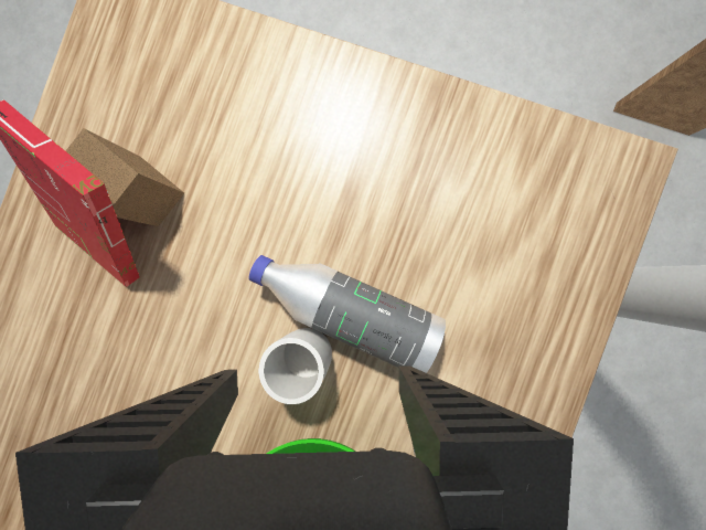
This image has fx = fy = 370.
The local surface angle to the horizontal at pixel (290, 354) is 1°.
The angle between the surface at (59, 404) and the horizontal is 0°.
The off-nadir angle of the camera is 4°.
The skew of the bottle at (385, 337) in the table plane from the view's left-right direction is 24°.
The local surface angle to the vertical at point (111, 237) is 0°.
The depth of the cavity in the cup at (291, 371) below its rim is 69 millimeters.
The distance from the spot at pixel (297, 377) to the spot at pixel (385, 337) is 122 millimeters.
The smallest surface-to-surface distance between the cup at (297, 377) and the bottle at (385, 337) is 6 millimeters.
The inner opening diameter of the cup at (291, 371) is 51 millimeters.
